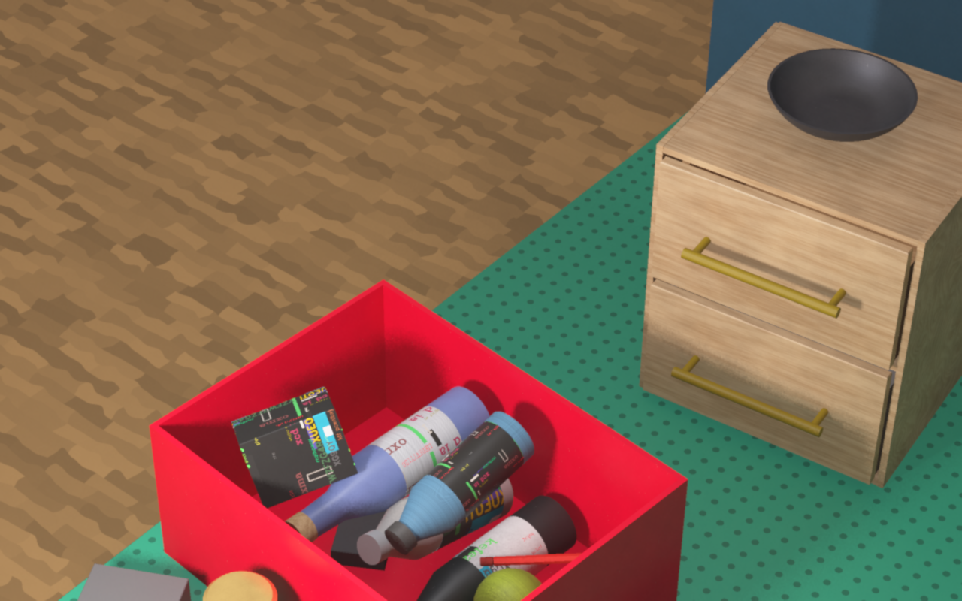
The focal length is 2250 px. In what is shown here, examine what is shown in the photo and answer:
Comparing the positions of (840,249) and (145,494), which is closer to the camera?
(840,249)

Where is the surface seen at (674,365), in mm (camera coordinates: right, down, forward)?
(200, 67, 2325)

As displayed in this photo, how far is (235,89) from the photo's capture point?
12.662 feet

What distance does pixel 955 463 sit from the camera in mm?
2304

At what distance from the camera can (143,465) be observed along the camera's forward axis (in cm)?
316.1

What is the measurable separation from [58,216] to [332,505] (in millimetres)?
1631

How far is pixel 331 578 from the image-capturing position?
77.59 inches

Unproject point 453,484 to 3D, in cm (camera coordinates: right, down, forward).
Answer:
(-2.5, 16.9, 207.7)

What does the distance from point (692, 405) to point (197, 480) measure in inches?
21.85

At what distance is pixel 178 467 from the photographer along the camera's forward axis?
2.088 metres

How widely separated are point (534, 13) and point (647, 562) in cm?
212.4

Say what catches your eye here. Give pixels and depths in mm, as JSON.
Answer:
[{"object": "box", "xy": [294, 448], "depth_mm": 2062}, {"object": "pencil", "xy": [527, 560], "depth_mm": 2102}]

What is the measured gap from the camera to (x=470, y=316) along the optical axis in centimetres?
247.4

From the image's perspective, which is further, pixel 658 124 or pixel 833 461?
pixel 658 124

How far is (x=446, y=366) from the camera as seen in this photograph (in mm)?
2235

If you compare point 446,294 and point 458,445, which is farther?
point 446,294

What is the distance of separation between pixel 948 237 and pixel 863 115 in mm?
161

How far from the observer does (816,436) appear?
2.270 m
